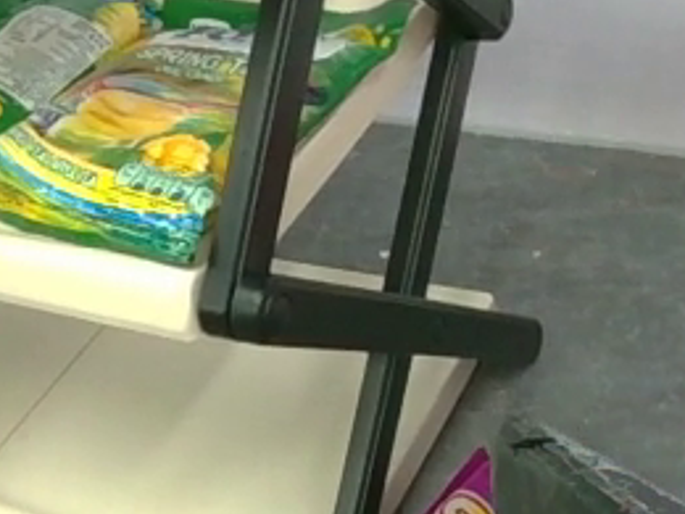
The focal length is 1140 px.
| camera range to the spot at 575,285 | 28.0 inches |
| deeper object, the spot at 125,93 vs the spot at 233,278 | the spot at 125,93 |
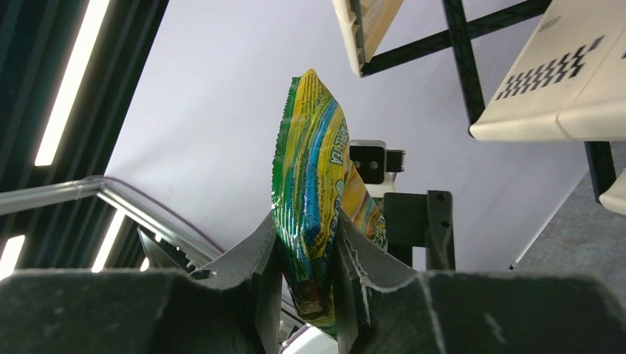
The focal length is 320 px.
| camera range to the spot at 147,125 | 31.2 inches |
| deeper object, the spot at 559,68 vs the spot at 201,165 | the spot at 201,165 |
